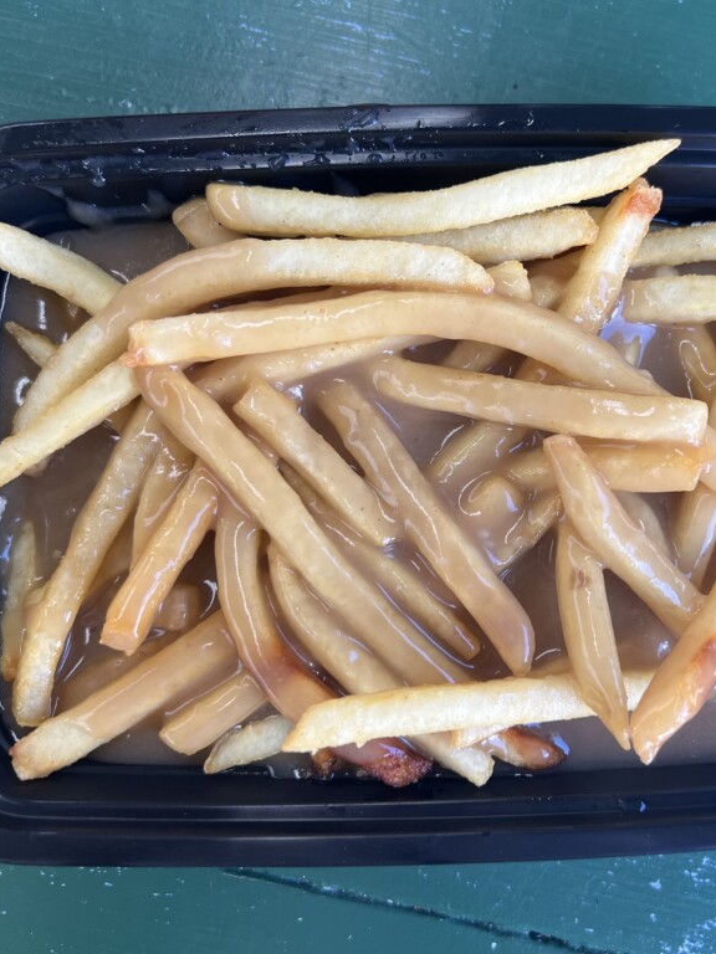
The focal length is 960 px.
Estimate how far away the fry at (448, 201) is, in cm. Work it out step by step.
Opposite edges: (205, 204), (662, 160)
True size ≈ 9.6 cm
Size in pixels = √((662 - 205)² + (204 - 160)²) = 459 px
Distance = focal length · true size / size in pixels = 960 · 9.6 / 459 = 20.1 cm
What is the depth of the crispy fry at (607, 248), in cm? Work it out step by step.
Opposite edges: (645, 179), (577, 324)
True size ≈ 3.4 cm
Size in pixels = √((645 - 577)² + (324 - 179)²) = 160 px
Distance = focal length · true size / size in pixels = 960 · 3.4 / 160 = 20.4 cm
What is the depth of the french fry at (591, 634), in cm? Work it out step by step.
Opposite edges: (566, 518), (604, 726)
True size ≈ 4.4 cm
Size in pixels = √((604 - 566)² + (726 - 518)²) = 211 px
Distance = focal length · true size / size in pixels = 960 · 4.4 / 211 = 20.0 cm
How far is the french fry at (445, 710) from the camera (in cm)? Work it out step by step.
Opposite edges: (291, 732), (641, 698)
True size ≈ 7.4 cm
Size in pixels = √((641 - 291)² + (732 - 698)²) = 352 px
Distance = focal length · true size / size in pixels = 960 · 7.4 / 352 = 20.2 cm
